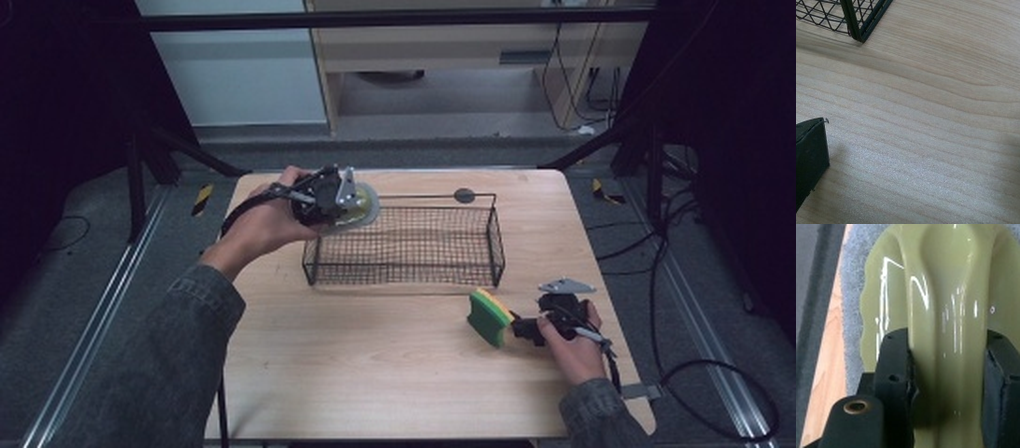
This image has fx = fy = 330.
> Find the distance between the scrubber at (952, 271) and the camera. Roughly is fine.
approx. 9 cm
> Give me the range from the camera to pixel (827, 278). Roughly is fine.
approx. 131 cm
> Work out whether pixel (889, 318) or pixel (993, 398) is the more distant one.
pixel (889, 318)
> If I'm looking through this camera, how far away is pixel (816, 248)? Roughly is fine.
approx. 137 cm
